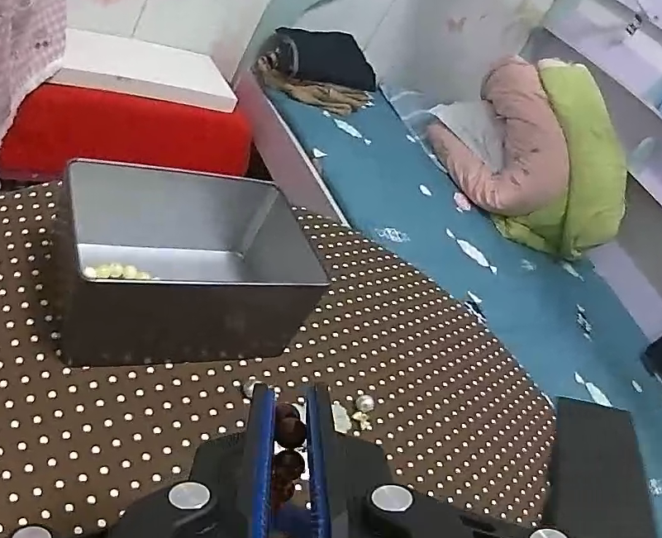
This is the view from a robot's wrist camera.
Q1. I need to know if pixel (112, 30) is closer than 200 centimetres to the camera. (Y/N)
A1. Y

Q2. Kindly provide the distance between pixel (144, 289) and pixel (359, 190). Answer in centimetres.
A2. 105.2 centimetres

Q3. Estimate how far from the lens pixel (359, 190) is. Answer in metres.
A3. 1.245 metres

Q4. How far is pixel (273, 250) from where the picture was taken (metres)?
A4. 0.342 metres

